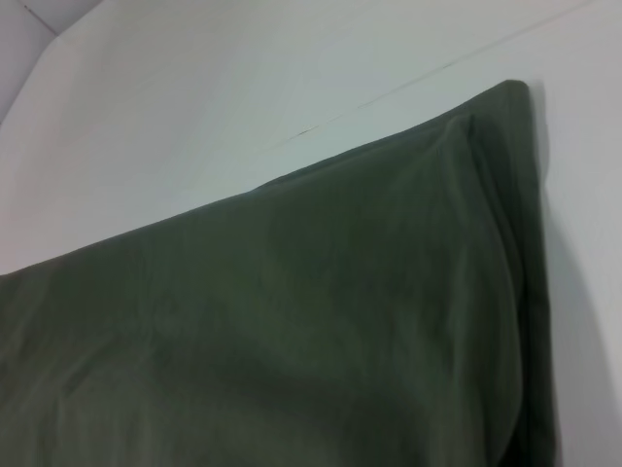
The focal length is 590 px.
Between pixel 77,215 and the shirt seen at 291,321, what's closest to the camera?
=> The shirt seen at 291,321.
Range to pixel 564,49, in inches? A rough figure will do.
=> About 12 inches.
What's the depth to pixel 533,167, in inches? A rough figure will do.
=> About 11 inches.
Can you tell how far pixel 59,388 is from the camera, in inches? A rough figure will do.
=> About 17 inches.
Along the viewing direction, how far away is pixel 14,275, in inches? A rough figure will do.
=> About 23 inches.
